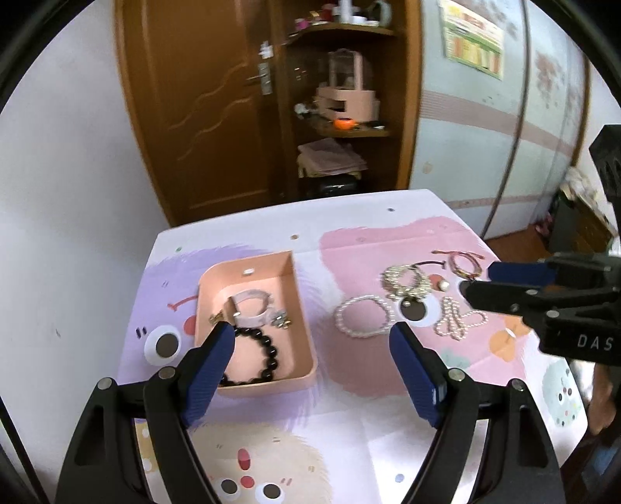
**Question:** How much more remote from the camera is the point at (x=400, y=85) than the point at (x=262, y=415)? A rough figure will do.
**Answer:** Around 40 cm

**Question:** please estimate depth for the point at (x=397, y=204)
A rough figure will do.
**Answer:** Around 49 cm

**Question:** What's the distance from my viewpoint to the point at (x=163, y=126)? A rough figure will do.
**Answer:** Around 101 cm

